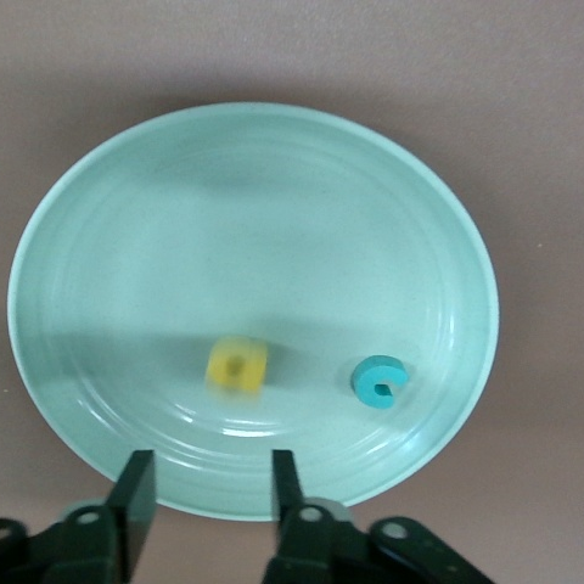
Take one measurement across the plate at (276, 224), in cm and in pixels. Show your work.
Physical span ~ 19.0 cm
Edges: (14, 351), (491, 267)
Apparent span = sqrt((491 - 14)**2 + (351 - 267)**2) = 484 px
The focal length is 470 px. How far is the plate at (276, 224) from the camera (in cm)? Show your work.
Distance = focal length * physical span / apparent span = 470 * 19.0 / 484 = 18.5 cm
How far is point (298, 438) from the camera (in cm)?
24.0
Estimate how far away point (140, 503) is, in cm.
14.0
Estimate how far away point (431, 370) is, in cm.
21.0
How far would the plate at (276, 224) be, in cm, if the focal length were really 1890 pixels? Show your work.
Distance = focal length * physical span / apparent span = 1890 * 19.0 / 484 = 74.2 cm
